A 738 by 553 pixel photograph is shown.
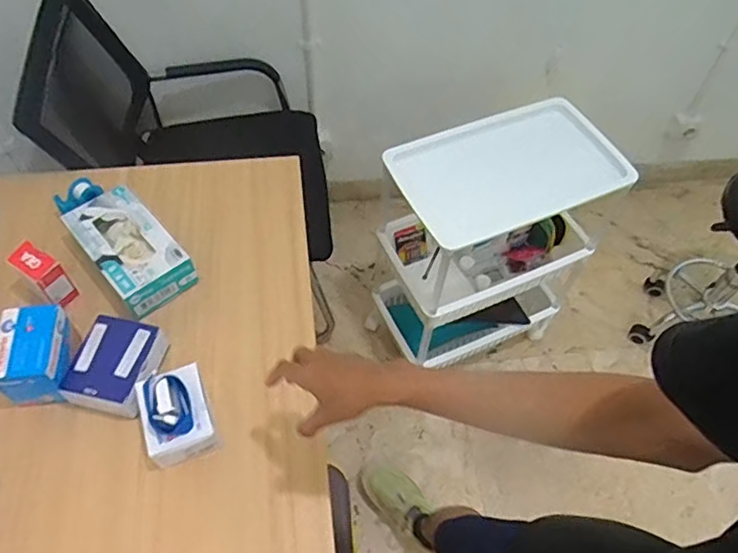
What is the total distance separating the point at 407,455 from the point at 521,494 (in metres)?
0.284

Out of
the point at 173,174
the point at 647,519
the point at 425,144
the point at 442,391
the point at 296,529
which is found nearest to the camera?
the point at 442,391

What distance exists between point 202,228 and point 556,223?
32.15 inches

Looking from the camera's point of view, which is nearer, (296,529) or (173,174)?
(296,529)

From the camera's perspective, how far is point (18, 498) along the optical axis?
728 mm

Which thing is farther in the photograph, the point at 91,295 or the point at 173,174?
the point at 173,174

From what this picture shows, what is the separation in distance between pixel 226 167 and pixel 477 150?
0.514 m

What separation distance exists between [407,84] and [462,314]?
25.64 inches

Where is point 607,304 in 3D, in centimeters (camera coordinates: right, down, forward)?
(71.1, 8.4, 174.8)

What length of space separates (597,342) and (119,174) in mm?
1291

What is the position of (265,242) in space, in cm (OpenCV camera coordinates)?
(-16.9, -5.5, 95.8)

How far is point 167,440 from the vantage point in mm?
711

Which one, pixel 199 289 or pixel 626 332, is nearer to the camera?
pixel 199 289

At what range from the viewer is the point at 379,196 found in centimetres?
181.2

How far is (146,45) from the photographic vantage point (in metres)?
1.405

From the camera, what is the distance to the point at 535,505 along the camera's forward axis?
54.75 inches

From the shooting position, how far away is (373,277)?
5.716 feet

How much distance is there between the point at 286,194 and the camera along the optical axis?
1.007 meters

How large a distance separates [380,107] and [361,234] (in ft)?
1.266

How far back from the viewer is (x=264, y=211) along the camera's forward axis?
98.8cm

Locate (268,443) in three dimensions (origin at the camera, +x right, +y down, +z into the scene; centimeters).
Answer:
(-13.2, 21.9, 77.1)

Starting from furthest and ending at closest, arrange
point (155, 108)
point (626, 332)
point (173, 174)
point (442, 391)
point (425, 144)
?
point (626, 332) → point (155, 108) → point (425, 144) → point (173, 174) → point (442, 391)

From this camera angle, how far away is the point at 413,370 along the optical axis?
0.520 m
